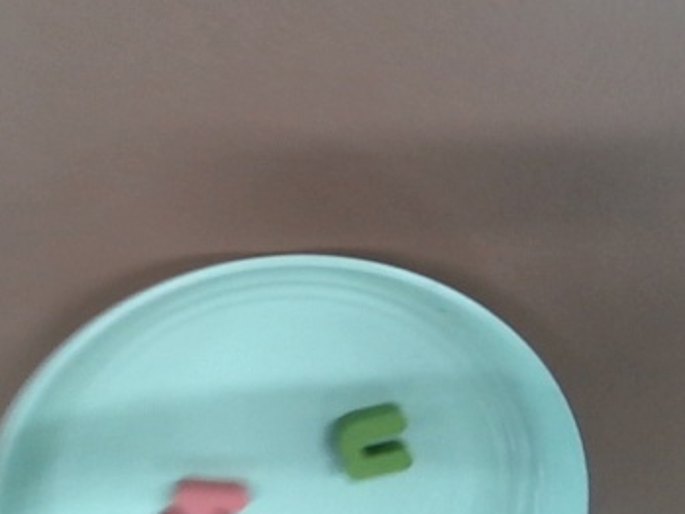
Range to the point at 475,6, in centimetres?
23.4
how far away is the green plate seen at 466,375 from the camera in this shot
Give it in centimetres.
26.0
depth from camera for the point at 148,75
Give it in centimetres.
22.4
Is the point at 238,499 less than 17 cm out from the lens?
no
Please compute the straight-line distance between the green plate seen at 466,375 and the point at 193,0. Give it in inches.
5.8
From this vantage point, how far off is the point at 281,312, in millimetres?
245
